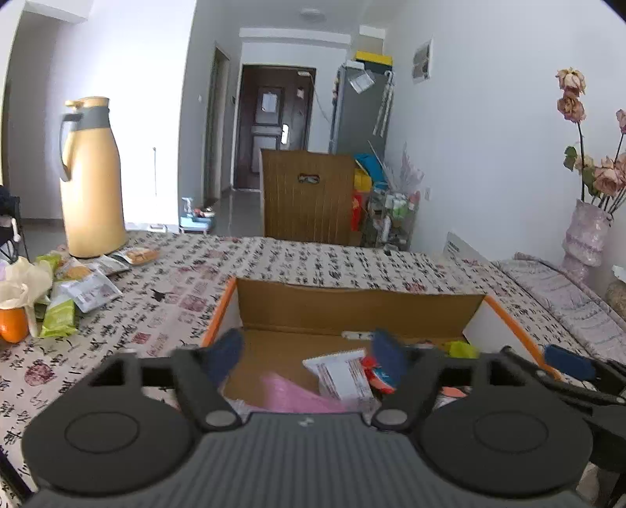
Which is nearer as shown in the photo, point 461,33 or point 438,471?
point 438,471

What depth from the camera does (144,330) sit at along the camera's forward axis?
1.014 ft

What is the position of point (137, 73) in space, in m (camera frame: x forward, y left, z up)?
(1.943, 1.572, 1.742)

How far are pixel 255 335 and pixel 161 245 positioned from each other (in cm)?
34.2

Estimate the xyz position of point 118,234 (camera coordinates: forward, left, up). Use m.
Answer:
(0.494, 0.377, 0.054)

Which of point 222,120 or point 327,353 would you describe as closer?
point 327,353

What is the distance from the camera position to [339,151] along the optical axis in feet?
9.210

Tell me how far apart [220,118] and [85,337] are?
384.5cm

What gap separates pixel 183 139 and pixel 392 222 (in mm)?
2002

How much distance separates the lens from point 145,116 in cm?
213.6

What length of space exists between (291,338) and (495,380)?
0.275 meters

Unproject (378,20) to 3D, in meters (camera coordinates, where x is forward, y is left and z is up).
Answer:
(2.451, -0.821, 2.798)

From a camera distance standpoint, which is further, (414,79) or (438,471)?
(414,79)

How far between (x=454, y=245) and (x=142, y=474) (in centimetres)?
161.0

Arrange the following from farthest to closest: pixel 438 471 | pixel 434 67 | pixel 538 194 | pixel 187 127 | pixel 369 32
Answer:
pixel 369 32 → pixel 187 127 → pixel 434 67 → pixel 538 194 → pixel 438 471

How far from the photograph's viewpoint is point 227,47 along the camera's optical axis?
299.0cm

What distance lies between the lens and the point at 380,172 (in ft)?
7.977

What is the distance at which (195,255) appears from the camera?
51.9cm

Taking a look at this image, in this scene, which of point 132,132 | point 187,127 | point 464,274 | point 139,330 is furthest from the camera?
point 187,127

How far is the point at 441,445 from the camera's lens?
4.7cm

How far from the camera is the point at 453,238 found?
1.429 m

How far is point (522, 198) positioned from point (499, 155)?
26.0 cm

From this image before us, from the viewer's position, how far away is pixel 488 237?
1.139 metres
